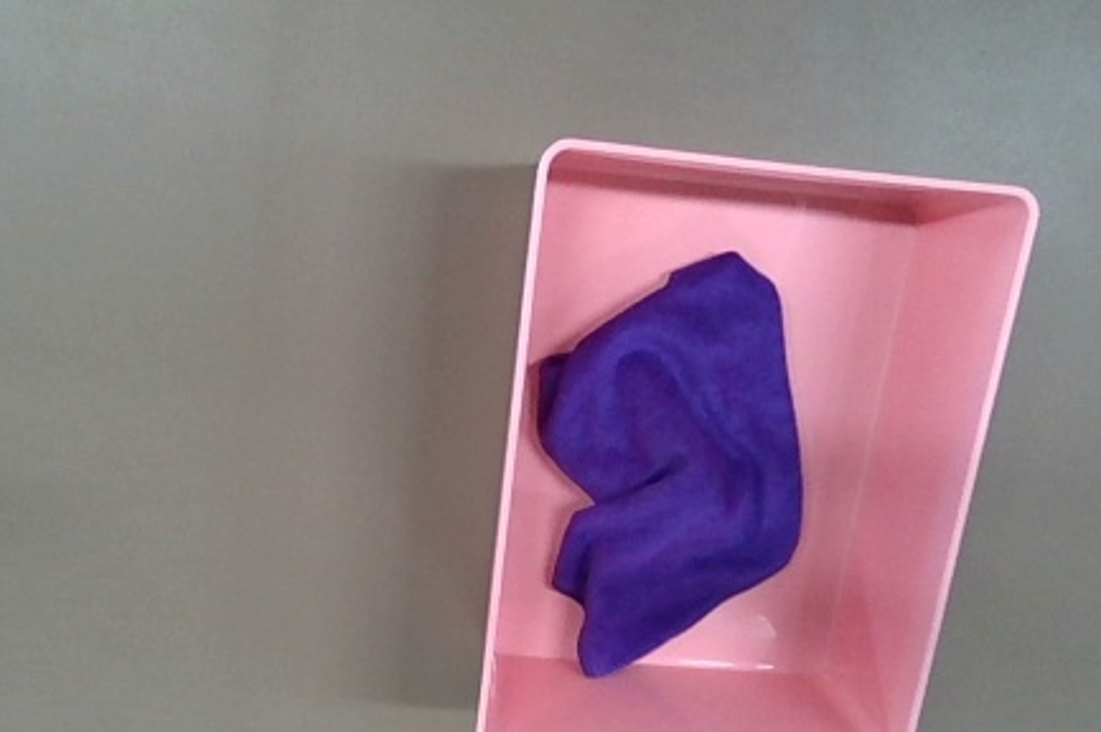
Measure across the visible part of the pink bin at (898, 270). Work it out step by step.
Actual span ≈ 24.8 cm
Edges: (509, 445), (969, 494)
Span in pixels = √((969 − 509)² + (494 − 445)²) = 463 px
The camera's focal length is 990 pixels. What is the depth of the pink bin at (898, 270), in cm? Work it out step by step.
Depth = focal length × actual span ÷ span in pixels = 990 × 24.8 ÷ 463 = 53.0 cm
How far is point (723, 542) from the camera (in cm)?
57.7
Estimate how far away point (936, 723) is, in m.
0.646
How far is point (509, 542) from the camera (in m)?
0.599
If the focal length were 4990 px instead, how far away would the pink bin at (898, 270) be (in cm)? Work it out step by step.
Depth = focal length × actual span ÷ span in pixels = 4990 × 24.8 ÷ 463 = 267.3 cm
